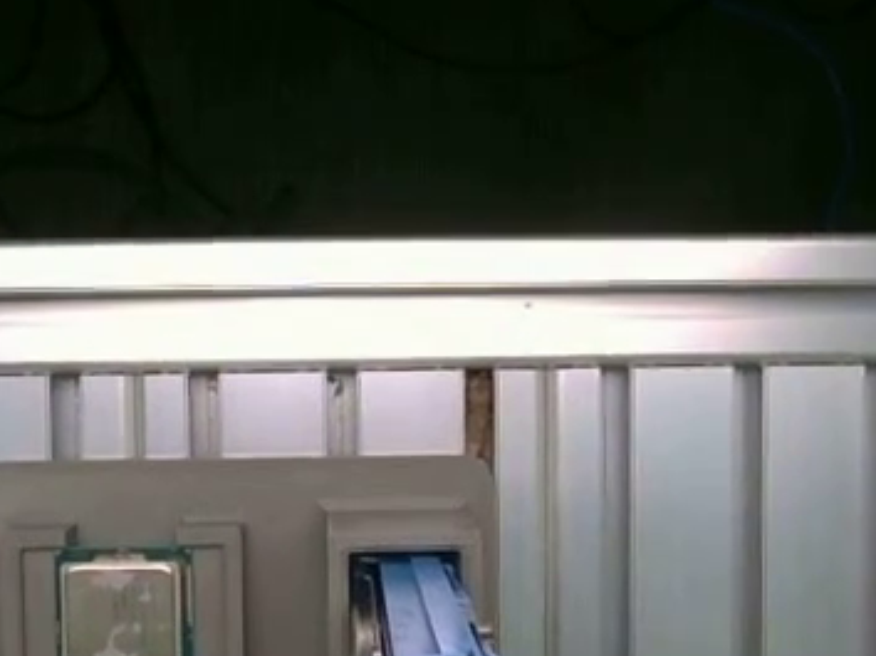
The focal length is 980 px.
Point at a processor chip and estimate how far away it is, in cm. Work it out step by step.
Position in the image: (120, 597)
Edge pixels: (61, 618), (187, 615)
Size in the image = sqrt((187 - 61)^2 + (618 - 615)^2) = 126 px
Real size: about 3.4 cm
Depth = focal length * real size / size in the image = 980 * 3.4 / 126 = 26.4 cm
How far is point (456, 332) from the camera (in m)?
0.288
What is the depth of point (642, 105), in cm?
111.3
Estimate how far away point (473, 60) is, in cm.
110.4
